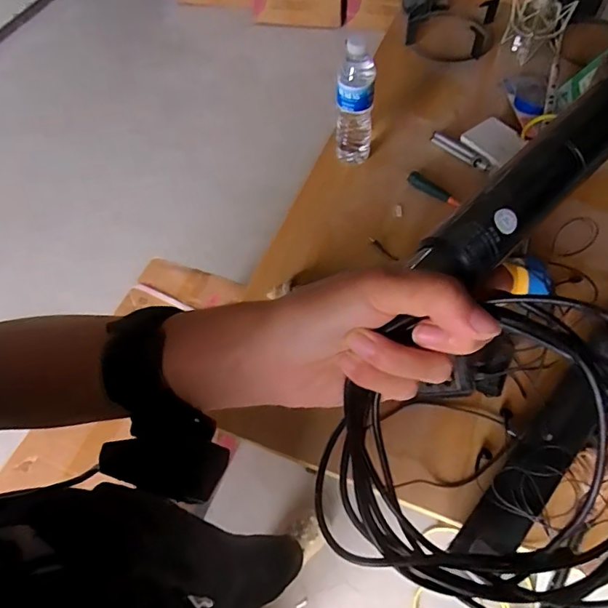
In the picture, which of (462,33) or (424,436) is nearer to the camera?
(424,436)

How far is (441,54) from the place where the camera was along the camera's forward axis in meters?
1.066

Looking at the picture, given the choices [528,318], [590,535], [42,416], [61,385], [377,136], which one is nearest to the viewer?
[528,318]

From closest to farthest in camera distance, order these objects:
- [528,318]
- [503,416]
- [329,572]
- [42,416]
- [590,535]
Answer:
[528,318], [42,416], [590,535], [503,416], [329,572]

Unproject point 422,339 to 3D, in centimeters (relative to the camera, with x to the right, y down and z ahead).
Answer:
(5.1, 1.5, 21.0)

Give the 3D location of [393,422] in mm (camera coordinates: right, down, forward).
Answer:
(119, 158, 654)

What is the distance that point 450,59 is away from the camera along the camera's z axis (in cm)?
106.3

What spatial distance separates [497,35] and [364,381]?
1.110m

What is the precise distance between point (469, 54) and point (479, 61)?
0.092 ft

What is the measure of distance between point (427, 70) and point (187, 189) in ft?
4.506

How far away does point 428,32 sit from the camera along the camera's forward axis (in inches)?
42.27

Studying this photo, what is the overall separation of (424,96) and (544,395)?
0.687 meters

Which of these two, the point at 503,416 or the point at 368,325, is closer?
the point at 368,325

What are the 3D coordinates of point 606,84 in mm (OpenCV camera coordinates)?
(165, -119, 266)

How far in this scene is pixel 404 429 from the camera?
2.134 feet

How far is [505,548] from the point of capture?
1.713ft

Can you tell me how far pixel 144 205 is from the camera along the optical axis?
7.387 feet

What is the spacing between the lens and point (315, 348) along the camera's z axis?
0.213 metres

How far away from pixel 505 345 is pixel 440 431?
149mm

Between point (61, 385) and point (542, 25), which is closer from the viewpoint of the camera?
point (61, 385)

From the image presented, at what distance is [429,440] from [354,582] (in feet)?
2.436

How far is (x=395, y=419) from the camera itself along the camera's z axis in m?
0.654

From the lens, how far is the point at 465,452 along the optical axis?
63.2cm
